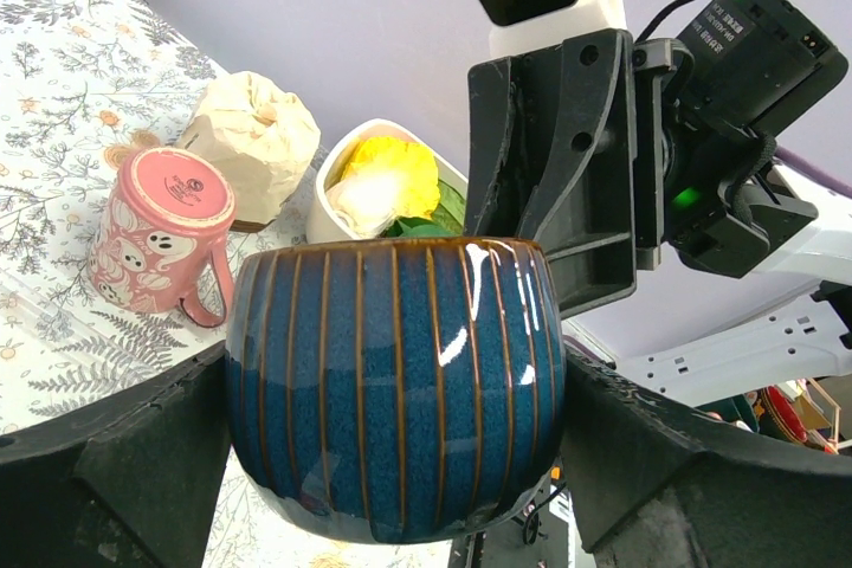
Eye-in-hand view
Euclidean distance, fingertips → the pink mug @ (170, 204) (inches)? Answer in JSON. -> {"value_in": 11.0}
